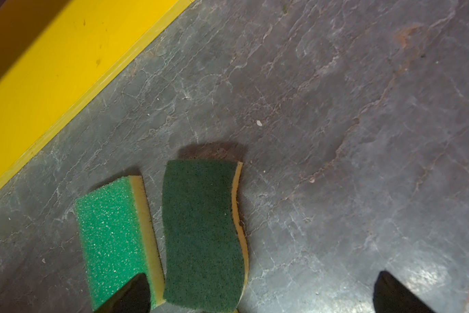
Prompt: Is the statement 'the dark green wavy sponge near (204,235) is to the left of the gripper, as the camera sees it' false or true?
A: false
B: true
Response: B: true

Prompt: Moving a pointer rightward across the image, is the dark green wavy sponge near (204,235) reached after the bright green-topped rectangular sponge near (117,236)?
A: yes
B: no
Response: A: yes

